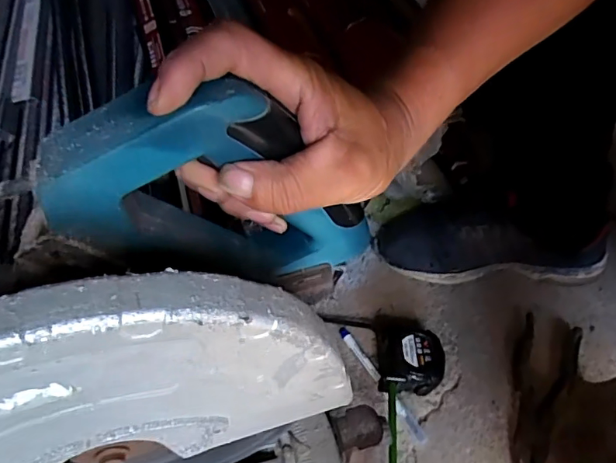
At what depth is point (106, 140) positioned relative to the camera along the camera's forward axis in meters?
0.226

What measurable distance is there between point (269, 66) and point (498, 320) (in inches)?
19.36

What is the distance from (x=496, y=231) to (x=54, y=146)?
490mm

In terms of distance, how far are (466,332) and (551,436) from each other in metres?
0.138

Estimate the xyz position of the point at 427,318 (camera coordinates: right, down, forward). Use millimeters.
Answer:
(142, 104, 601)

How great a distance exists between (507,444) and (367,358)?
163mm

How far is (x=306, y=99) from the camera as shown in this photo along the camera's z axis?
249 mm

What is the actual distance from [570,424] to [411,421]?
0.158 m

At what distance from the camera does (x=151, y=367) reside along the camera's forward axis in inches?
8.50

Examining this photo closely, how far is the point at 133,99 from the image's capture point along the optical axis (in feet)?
0.765

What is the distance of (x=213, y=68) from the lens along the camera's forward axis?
0.728 ft

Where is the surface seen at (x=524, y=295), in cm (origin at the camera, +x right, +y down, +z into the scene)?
(27.4, 8.1, 64.0)

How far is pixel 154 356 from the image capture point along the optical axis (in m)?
0.210

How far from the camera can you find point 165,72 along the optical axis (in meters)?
0.211

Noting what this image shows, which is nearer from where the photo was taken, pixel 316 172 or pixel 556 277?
pixel 316 172

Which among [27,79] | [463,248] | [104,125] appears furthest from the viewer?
[27,79]

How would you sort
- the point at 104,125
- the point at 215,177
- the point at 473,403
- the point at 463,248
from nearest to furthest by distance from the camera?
the point at 104,125 → the point at 215,177 → the point at 473,403 → the point at 463,248

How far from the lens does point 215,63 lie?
0.220m

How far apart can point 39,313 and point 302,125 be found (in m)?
0.144

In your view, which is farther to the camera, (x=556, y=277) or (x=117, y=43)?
(x=117, y=43)

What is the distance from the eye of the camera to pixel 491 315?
0.620 m

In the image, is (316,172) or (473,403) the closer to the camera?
(316,172)

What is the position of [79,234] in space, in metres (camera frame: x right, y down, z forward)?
(-0.116, 0.001, 0.256)
